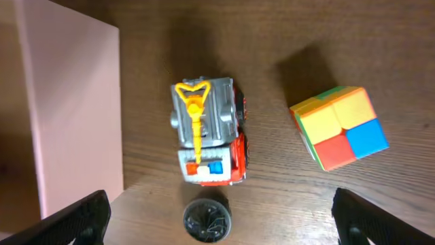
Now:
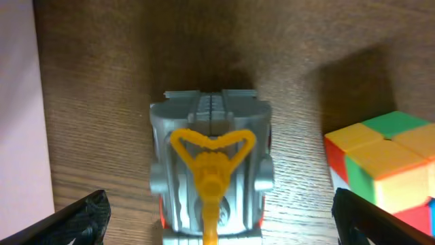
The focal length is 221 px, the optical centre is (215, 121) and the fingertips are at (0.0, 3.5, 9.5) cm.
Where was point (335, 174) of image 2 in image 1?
[301, 135]
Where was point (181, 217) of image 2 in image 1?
[185, 136]
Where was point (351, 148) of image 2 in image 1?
[297, 109]
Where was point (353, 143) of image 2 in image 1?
[300, 106]
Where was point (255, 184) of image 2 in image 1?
[221, 116]
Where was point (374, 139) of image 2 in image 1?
[311, 101]
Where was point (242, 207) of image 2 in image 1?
[216, 130]
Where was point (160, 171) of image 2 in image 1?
[175, 114]
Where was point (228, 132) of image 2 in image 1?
[199, 83]
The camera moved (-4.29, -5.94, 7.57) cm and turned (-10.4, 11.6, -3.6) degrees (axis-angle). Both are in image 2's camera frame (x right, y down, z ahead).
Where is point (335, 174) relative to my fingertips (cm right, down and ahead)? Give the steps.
Same point in image 1: (301, 135)
Lens distortion: small
With the camera's turn undone = (301, 135) rotated by (10.4, -11.6, 3.6) degrees = (253, 99)
Parallax in x = 253 - 335 = -82 px
Pixels from centre = 253 - 215 = 38 px
Depth = (focal length · move right - pixels from centre · move ahead) / parallax = (221 · (-4.29) - 38 · 7.57) / (-82) = (-948.09 - 287.66) / (-82) = -1235.75 / (-82) = 15.1 cm
Right of the camera = (x - centre x) · depth / focal length = (335 - 215) · 15.1 / 221 = 8.2 cm
Down from the camera = (y - centre y) · depth / focal length = (174 - 121) · 15.1 / 221 = 3.6 cm
From the fingertips = (right, down, depth) - fingertips = (8.2, 3.6, 15.1) - (0.0, 3.5, 9.5) = (8.2, 0.1, 5.6) cm
Between the fingers? no
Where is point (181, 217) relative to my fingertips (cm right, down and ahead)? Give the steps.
Same point in image 1: (185, 136)
Lens distortion: small
With the camera's turn undone = (185, 136) rotated by (10.4, -11.6, 3.6) degrees = (137, 92)
Parallax in y = 92 - 217 = -125 px
Pixels from centre = 92 - 121 = -29 px
Depth = (focal length · move down - pixels from centre · move ahead) / parallax = (221 · (-5.94) - (-29) · 7.57) / (-125) = (-1312.74 - (-219.53)) / (-125) = -1093.21 / (-125) = 8.7 cm
Right of the camera = (x - centre x) · depth / focal length = (181 - 215) · 8.7 / 221 = -1.3 cm
Down from the camera = (y - centre y) · depth / focal length = (217 - 121) · 8.7 / 221 = 3.8 cm
From the fingertips = (right, down, depth) - fingertips = (-1.3, 3.8, 8.7) - (0.0, 3.5, 9.5) = (-1.3, 0.3, -0.8) cm
Between the fingers? yes
